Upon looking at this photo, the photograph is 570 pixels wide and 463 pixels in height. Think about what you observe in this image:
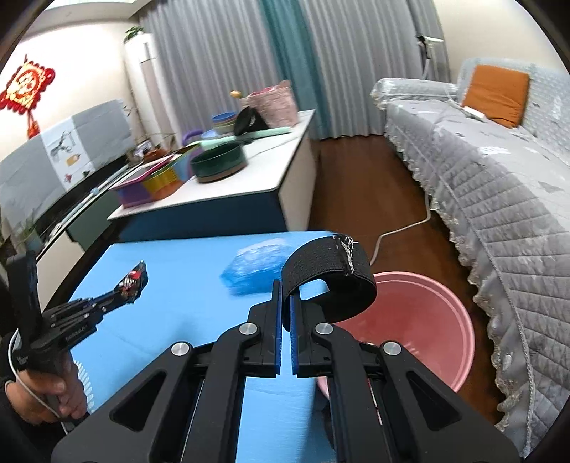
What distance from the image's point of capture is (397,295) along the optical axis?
0.343m

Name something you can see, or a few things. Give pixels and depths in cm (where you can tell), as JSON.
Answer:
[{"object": "sofa", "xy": [498, 185]}, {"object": "crumpled blue plastic bag", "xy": [256, 267], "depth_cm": 31.3}, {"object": "pink bin", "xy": [409, 313], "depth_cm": 34.4}, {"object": "black elastic band", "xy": [330, 281]}]

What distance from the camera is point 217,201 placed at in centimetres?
41.9

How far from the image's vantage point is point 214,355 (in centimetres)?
6.2

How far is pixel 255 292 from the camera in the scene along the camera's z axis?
33.2 centimetres

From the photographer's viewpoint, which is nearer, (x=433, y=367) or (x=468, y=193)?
(x=433, y=367)

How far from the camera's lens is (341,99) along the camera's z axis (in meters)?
1.739

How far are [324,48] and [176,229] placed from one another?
6.630 feet

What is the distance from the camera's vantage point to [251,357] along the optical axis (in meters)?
0.068

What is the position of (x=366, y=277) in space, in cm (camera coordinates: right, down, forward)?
(4.1, 2.2, 10.3)

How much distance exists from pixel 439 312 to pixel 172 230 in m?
0.600

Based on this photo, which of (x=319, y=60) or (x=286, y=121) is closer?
(x=286, y=121)

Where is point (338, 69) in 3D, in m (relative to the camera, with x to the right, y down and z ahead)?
(0.491, -1.506, 1.555)

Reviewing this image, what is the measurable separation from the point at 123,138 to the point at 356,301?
2080 mm

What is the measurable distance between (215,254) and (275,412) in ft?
1.058

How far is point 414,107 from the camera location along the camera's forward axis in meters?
0.912

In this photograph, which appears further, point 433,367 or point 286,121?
point 286,121

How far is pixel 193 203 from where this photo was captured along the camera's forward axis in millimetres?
434
